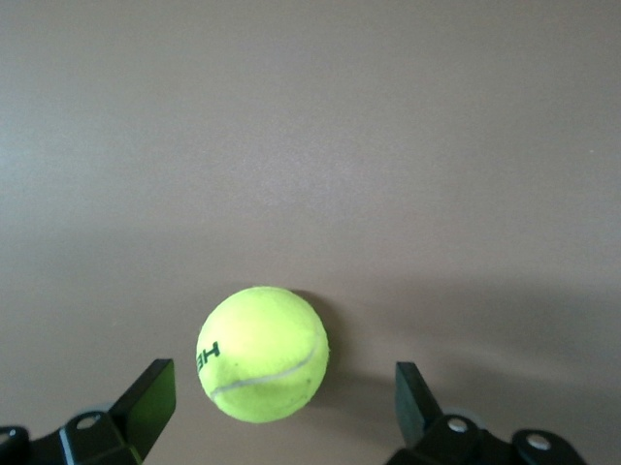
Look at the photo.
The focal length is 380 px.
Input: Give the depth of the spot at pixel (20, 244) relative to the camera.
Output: 27.6 cm
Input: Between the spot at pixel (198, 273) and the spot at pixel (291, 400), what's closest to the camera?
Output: The spot at pixel (291, 400)
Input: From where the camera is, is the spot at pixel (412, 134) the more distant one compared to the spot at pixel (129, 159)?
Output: No
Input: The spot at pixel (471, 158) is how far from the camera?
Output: 19.6 cm
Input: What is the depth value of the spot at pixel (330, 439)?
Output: 21.5 cm
